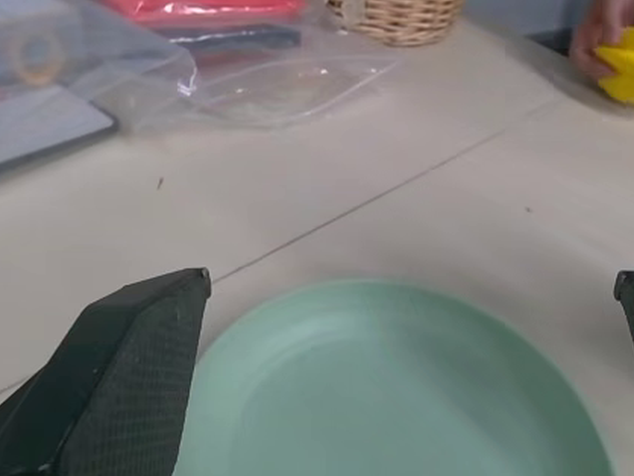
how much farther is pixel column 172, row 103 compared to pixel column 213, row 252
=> Depth difference is 7.4 cm.
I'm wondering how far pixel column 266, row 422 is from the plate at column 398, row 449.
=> Around 6.1 cm, point to point.
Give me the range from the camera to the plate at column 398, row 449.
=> Its depth is about 27.0 cm.
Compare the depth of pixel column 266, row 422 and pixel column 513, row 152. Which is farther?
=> The farther one is pixel column 513, row 152.
